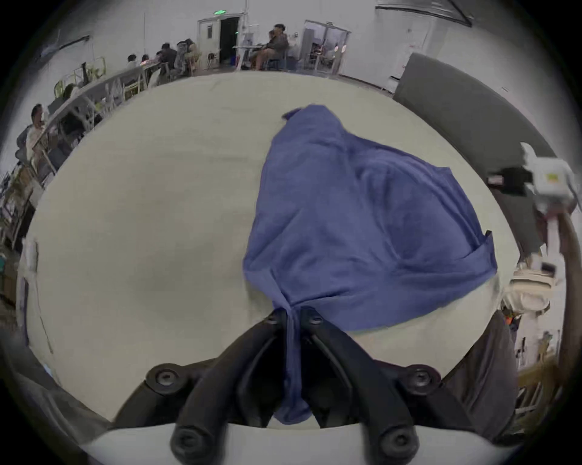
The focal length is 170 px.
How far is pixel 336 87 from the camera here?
2.251ft

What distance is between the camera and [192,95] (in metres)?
0.431

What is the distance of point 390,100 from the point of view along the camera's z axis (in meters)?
0.882

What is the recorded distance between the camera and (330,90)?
60.7 centimetres

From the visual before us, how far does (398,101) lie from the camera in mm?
940

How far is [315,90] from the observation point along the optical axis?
1.834 ft

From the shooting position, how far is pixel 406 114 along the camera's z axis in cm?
69.8

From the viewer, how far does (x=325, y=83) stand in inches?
28.64
